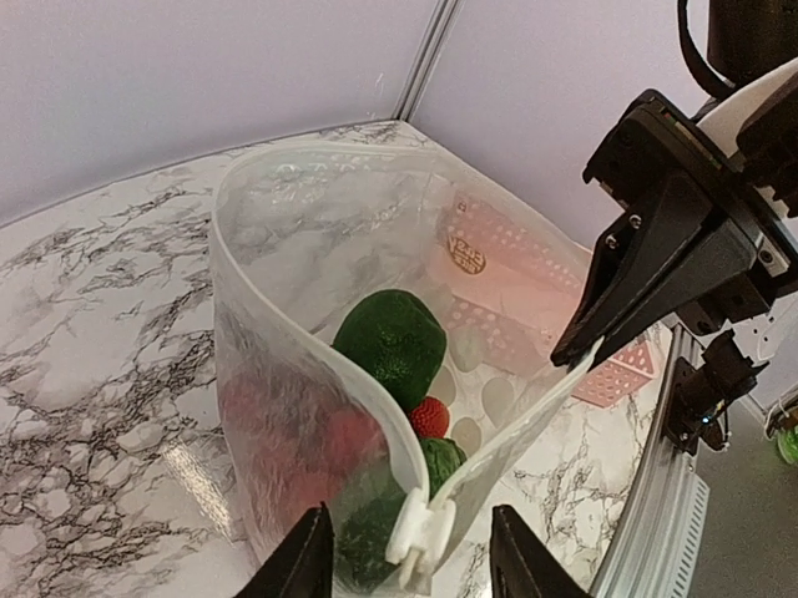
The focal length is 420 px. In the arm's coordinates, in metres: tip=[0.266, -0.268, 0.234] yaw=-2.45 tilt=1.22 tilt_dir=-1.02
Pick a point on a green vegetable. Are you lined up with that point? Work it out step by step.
Green vegetable: pixel (389, 333)
Spot straight below the gripper: (300, 591)
Offset right in the picture: about 0.014 m
Offset up in the picture: about 0.121 m
Picture right, in the arm's axes = (cos(yaw), sin(yaw)) = (cos(-2.45), sin(-2.45)) = (-0.770, -0.638)
Picture up, in the arm's axes = (-sin(yaw), cos(yaw)) = (0.638, -0.770)
Move = offset right * picture right + offset up * picture up = 0.014 * (-0.770, -0.638) + 0.121 * (0.638, -0.770) = (0.066, -0.102) m
Goal = tip + move = (0.266, -0.268) + (0.066, -0.102) = (0.332, -0.370) m
Distance to move = sqrt(0.066^2 + (-0.102)^2) = 0.121 m
Lined up (within 0.02 m)? 0.121 >= 0.02, so no
